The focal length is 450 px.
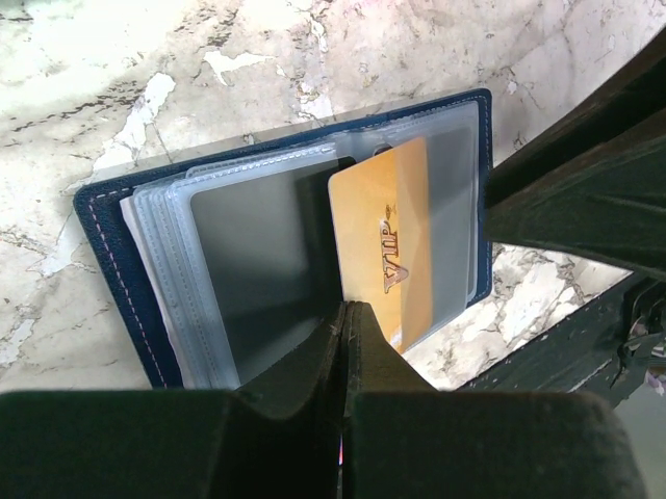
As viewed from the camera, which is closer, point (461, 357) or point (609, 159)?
point (609, 159)

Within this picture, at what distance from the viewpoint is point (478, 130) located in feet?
0.616

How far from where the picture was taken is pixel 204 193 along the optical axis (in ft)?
0.425

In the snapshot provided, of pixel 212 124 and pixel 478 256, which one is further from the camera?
pixel 478 256

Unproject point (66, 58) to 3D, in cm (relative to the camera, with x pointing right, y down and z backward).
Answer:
(-6.6, -4.7, -11.7)

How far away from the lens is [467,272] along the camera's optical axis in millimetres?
206

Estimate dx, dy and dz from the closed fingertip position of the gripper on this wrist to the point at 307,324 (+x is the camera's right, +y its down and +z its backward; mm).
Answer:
(-14, 7, -14)

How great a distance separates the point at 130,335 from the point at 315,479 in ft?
0.314

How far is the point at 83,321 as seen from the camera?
0.445 feet

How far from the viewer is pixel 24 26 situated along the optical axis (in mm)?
112

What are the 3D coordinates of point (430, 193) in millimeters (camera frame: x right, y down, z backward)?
(39, -22, -176)

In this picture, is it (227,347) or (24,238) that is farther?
(227,347)

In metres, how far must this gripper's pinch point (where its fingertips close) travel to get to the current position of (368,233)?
0.027

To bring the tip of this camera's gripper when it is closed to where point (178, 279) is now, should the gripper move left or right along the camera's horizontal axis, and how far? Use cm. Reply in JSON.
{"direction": "left", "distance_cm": 4.9}

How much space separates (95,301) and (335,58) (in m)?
0.107

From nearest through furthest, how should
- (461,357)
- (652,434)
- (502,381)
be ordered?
1. (461,357)
2. (502,381)
3. (652,434)

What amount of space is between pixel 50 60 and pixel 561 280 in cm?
26.8

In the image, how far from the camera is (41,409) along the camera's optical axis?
0.034 meters

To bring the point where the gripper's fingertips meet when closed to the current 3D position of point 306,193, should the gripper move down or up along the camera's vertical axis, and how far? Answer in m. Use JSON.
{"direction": "up", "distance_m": 0.038}

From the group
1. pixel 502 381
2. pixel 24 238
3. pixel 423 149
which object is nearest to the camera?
pixel 24 238

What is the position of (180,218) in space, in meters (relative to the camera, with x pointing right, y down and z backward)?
(-0.042, -0.008, -0.128)

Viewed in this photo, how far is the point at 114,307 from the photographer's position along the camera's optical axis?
0.456 ft

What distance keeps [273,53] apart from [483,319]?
0.169 meters

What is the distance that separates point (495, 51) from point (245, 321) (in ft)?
0.501

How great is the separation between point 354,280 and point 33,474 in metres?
0.122

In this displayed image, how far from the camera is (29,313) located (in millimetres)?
128

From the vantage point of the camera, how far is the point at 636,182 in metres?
0.130
